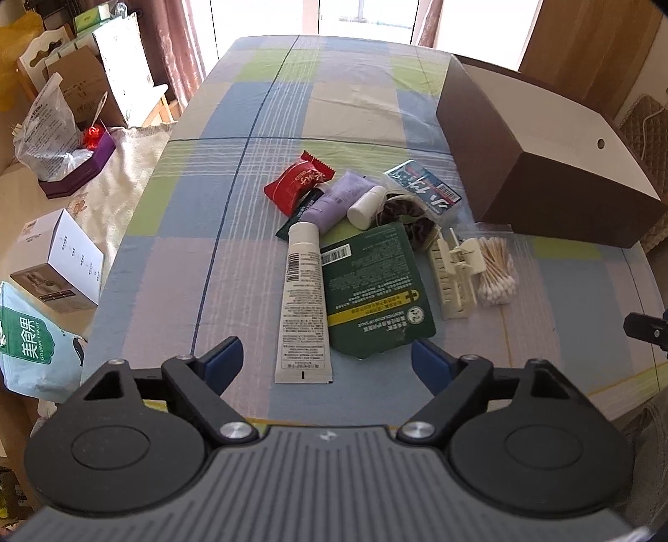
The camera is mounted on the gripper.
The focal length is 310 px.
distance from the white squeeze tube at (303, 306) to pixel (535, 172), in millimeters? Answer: 256
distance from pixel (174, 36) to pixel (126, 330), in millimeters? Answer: 1566
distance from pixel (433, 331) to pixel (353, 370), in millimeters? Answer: 72
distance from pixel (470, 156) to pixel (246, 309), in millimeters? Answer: 311
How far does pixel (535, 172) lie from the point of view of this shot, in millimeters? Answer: 246
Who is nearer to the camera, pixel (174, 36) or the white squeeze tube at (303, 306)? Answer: white squeeze tube at (303, 306)
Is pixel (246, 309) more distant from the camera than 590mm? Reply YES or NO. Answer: NO.
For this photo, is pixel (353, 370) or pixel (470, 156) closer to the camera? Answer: pixel (353, 370)
